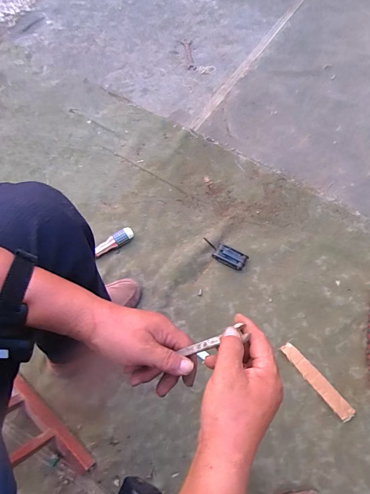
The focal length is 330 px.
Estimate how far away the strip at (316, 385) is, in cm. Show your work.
Edges: (283, 344), (351, 419)
Real size ≈ 23.2 cm
Size in the image = √((351 - 283)² + (419 - 344)²) = 101 px
Distance = focal length · real size / size in the image = 330 · 23.2 / 101 = 75.8 cm
